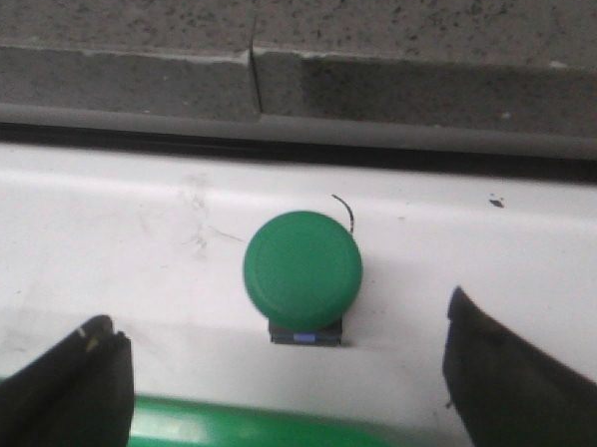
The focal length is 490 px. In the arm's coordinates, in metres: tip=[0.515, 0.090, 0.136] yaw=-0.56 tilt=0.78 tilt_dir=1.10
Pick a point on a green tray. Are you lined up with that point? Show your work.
Green tray: pixel (174, 431)
Spot straight below the gripper: (306, 383)
Gap right in the image ≈ -0.047 m
Gap up in the image ≈ -0.017 m
Image right, in the arm's axes = (cos(yaw), sin(yaw)) = (cos(-0.56), sin(-0.56)) = (0.847, -0.531)
Image up, in the arm's axes = (-sin(yaw), cos(yaw)) = (0.531, 0.847)
Move = gap right · image right + gap up · image up = -0.047 · (0.847, -0.531) + (-0.017) · (0.531, 0.847) = (-0.049, 0.011) m
Goal = tip + move = (0.515, 0.090) + (-0.049, 0.011) = (0.466, 0.101) m
Length of the move = √((-0.049)² + 0.011²) = 0.050 m
Lined up (within 0.02 m)? 0.050 ≥ 0.02, so no
